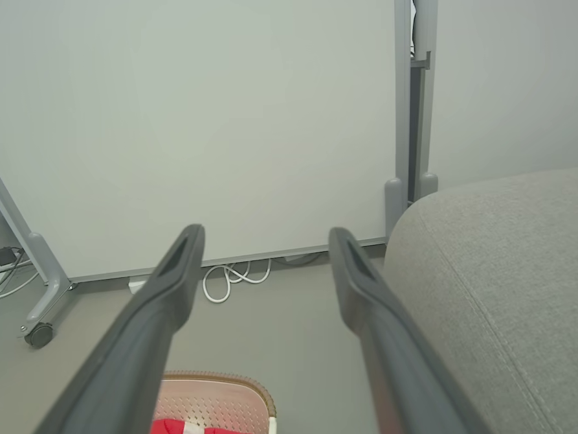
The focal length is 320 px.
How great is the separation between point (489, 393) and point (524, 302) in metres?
0.079

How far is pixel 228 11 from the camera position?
1.922 ft

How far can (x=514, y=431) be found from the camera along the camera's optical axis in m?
0.212

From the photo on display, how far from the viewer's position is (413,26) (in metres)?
0.618

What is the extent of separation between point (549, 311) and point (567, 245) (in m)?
0.085

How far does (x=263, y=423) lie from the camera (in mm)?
452

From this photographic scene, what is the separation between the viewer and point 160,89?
0.647 m

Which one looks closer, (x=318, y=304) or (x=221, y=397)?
(x=221, y=397)

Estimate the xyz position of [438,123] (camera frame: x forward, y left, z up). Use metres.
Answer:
(0.697, -0.322, 0.202)

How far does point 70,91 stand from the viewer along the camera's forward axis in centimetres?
64.4

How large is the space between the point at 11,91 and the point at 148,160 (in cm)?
32.5

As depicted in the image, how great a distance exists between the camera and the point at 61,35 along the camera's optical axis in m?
0.592

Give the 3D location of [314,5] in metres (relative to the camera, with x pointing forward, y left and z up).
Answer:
(0.586, -0.046, 0.394)

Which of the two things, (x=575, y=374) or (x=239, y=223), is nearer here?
(x=575, y=374)

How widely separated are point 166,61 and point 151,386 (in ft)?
2.280

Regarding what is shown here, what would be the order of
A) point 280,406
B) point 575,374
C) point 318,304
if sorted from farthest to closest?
point 318,304 → point 280,406 → point 575,374

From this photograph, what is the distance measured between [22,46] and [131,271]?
0.589m

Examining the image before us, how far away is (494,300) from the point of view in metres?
0.280

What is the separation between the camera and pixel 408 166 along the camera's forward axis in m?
0.746

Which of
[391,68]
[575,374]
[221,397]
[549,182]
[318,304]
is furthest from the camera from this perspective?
[318,304]

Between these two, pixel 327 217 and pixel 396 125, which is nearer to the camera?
pixel 396 125

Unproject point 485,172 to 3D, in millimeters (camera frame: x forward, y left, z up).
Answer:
(752, -456, 103)

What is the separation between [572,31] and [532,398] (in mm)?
728
